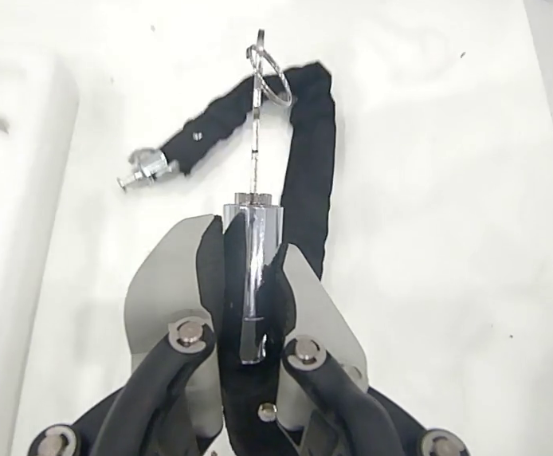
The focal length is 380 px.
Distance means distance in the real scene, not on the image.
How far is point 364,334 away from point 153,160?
0.597 ft

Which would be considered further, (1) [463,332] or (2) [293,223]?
(1) [463,332]

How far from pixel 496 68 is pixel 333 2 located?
6.05 inches

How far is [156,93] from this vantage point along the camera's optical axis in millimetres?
276

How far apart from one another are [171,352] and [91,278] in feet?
0.58

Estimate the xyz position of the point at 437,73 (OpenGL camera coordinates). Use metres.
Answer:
(0.135, 0.129, -0.333)

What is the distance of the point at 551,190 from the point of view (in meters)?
0.32

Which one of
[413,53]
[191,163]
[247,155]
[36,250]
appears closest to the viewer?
[36,250]

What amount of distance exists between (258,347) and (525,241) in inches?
10.95

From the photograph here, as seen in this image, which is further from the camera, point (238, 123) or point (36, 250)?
point (238, 123)

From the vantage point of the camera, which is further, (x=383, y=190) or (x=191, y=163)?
(x=383, y=190)

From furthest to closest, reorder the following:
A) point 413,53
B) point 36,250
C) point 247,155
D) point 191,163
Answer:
point 413,53
point 247,155
point 191,163
point 36,250

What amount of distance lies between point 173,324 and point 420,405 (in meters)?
0.23

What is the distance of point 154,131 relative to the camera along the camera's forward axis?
0.877 feet

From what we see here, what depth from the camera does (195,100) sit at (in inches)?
11.06

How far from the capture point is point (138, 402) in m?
0.07

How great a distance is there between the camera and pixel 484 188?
31.1cm

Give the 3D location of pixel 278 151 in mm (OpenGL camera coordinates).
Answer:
(1, 55, -282)

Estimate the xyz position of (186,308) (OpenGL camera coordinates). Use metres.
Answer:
(-0.022, -0.020, -0.091)

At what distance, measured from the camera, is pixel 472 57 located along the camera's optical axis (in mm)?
346

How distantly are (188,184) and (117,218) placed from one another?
0.171ft

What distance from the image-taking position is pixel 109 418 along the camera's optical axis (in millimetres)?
67

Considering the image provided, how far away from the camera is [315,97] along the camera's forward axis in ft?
0.93
